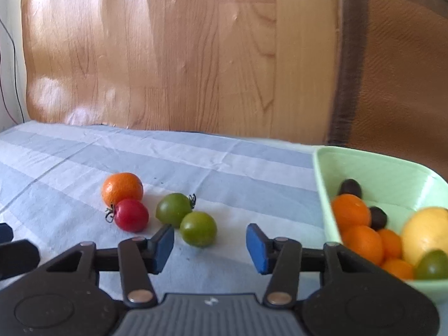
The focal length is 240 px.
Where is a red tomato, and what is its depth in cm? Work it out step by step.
Position in the image: (131, 215)
Opposite edges: (113, 212), (149, 219)
Size in the image = √((149 - 113)² + (219 - 212)²) = 37 px
Real size ≈ 3.0 cm
Distance = focal length × real size / size in the image = 240 × 3.0 / 37 = 19.5 cm
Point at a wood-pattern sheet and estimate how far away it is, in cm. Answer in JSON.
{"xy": [152, 50], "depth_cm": 36.0}
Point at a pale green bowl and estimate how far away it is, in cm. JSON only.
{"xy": [388, 173], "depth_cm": 20.5}
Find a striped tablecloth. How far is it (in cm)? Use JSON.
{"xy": [57, 160], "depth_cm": 30.2}
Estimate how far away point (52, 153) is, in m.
0.326
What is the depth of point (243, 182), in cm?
26.2
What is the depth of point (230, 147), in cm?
35.4
